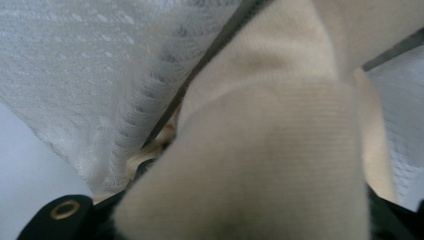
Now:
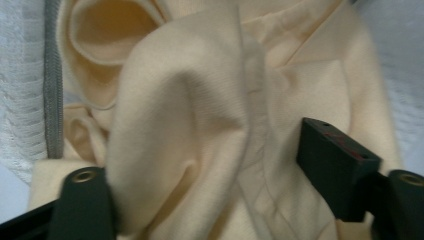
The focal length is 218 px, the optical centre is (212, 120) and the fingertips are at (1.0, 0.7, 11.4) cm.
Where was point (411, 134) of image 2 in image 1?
[404, 178]
